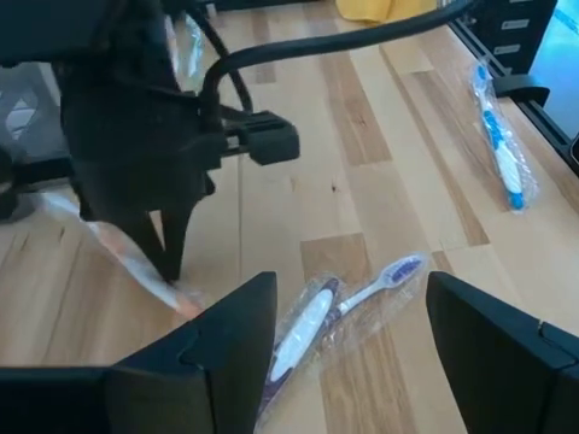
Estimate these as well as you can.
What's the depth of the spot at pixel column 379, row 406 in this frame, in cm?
20.4 centimetres
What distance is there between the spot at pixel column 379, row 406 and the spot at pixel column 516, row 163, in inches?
8.8 inches
